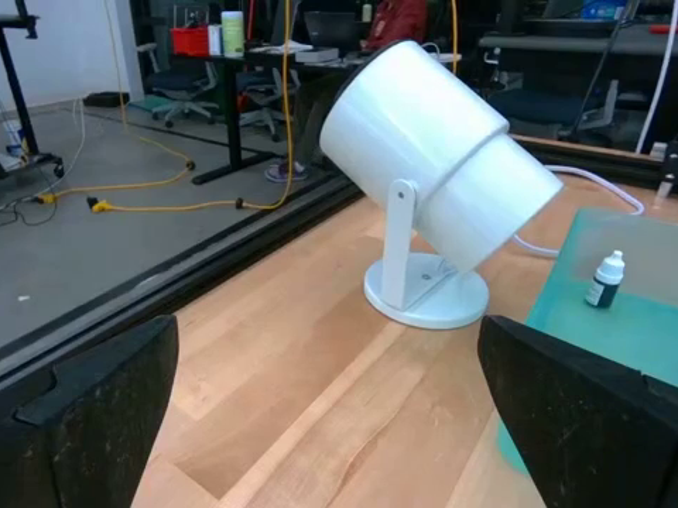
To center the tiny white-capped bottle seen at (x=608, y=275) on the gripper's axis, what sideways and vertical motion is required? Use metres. 0.249m right and 0.085m down
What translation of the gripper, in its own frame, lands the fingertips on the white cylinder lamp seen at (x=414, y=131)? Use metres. 0.071m right, 0.031m up and 0.216m forward
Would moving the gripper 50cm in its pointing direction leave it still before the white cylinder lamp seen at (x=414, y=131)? no
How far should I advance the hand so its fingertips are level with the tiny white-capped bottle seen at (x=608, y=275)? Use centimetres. 24.9cm
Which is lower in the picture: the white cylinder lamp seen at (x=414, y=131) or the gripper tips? the gripper tips
